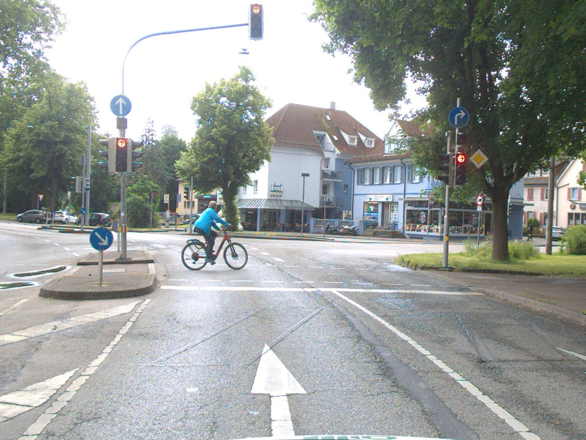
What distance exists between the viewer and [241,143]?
44498 millimetres

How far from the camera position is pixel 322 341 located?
7179mm

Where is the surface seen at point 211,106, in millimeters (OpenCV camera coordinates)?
(-5876, -7732, 42728)

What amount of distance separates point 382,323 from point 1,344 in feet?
16.0

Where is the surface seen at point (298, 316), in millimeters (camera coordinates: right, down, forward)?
(83, 1391, 8983)

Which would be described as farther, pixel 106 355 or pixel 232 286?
pixel 232 286

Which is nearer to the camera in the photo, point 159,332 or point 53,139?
point 159,332

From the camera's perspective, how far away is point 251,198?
220 ft

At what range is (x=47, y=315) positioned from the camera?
884cm

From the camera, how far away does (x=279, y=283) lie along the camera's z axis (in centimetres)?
1306

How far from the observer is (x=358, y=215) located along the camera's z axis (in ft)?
203

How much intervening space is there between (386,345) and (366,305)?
306cm

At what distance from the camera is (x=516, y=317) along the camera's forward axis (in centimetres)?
933

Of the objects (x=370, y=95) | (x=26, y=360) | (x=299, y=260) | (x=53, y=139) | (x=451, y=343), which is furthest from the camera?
(x=53, y=139)

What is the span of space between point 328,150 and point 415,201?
18093 millimetres

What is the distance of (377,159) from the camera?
58376mm

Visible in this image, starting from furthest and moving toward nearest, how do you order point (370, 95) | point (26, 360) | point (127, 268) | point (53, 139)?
point (53, 139)
point (370, 95)
point (127, 268)
point (26, 360)

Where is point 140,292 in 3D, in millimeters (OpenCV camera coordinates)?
(-2729, 1245, 10753)

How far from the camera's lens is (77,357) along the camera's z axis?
20.8ft

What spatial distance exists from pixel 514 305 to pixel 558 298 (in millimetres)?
1069

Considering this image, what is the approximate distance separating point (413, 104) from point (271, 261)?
1101 centimetres

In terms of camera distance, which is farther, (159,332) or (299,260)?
(299,260)

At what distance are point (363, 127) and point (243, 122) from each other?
35.8 meters
